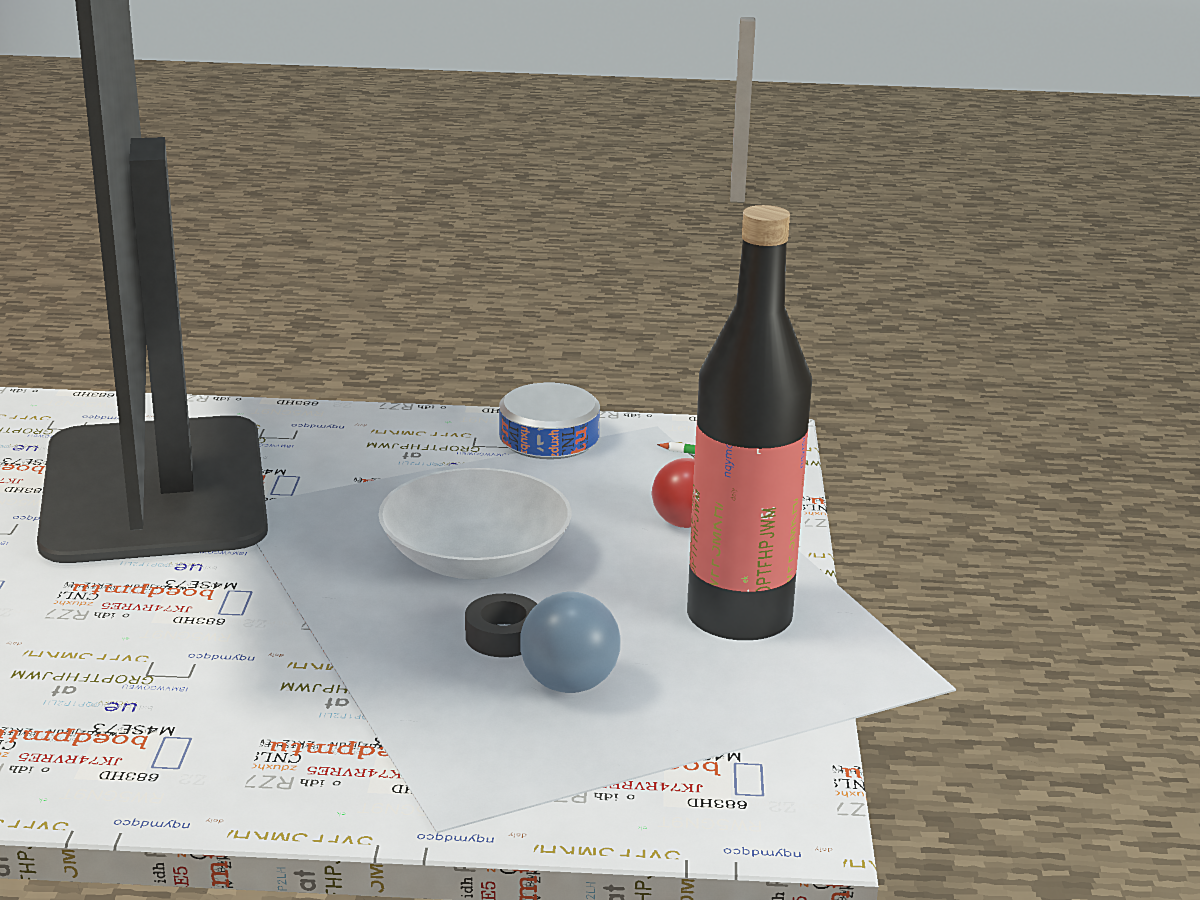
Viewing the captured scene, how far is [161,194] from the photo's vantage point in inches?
52.62

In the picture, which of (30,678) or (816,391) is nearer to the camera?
(30,678)

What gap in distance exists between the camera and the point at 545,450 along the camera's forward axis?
1524 millimetres

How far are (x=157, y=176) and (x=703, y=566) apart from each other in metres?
0.482

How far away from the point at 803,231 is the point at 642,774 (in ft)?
11.541

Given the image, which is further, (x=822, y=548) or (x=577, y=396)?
(x=577, y=396)

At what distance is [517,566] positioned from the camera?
1.329 m

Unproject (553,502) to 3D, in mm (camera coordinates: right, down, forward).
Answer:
(-35, 40, 1400)

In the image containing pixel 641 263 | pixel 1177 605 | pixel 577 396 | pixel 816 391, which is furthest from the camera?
pixel 641 263

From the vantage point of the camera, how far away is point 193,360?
3.773 meters

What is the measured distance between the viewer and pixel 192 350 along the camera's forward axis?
381.8 cm

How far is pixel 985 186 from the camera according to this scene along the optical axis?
4.902m

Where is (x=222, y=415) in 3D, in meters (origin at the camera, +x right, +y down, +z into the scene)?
(-0.327, -0.030, 1.596)

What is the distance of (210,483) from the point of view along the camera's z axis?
57.45 inches

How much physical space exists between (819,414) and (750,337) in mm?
2429

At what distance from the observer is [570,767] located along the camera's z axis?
3.783 ft

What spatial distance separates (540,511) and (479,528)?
50mm
